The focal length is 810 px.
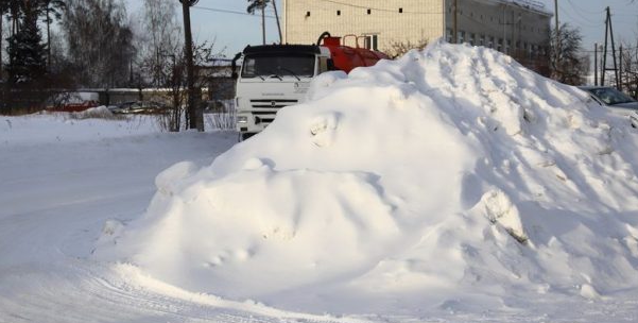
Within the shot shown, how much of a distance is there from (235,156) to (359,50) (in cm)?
1337

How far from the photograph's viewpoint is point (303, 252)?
769 cm

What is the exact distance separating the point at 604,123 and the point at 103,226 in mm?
6386

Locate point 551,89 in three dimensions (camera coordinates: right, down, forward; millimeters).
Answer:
(3061, -945, 10720)

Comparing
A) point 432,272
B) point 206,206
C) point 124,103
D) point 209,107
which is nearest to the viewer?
point 432,272

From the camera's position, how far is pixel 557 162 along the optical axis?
9.06m

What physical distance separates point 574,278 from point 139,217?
508cm

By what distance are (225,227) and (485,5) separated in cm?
5694

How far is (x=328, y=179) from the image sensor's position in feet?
27.2

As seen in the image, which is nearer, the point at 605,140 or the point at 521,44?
the point at 605,140

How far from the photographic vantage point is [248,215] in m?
8.13

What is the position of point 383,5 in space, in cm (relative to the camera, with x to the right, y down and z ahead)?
(449, -1078, 5594)

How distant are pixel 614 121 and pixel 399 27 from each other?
46067 millimetres

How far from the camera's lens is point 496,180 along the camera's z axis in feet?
27.5

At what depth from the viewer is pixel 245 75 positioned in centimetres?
1898

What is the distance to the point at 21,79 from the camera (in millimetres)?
56309

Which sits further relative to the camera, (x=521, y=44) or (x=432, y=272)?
(x=521, y=44)

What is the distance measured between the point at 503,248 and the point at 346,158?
7.27ft

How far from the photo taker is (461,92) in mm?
9762

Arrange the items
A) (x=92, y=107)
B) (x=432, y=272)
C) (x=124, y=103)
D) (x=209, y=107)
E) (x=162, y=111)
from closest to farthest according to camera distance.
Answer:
(x=432, y=272) < (x=162, y=111) < (x=209, y=107) < (x=92, y=107) < (x=124, y=103)

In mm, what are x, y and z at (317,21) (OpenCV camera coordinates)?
(-76, -9973, 57551)

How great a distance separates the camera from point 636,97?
32601 mm

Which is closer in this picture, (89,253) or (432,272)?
(432,272)
